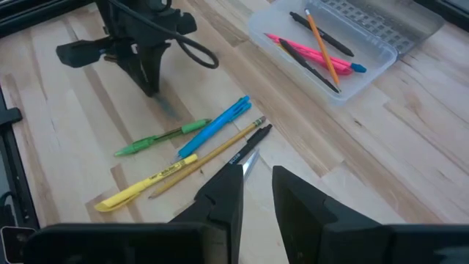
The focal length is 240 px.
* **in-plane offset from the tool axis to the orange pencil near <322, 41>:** right by 13.6 cm and up by 6.0 cm
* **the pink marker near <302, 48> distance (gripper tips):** 35.0 cm
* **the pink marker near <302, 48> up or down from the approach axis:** up
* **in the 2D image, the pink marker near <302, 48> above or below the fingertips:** above
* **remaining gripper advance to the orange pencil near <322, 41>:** 32.7 cm
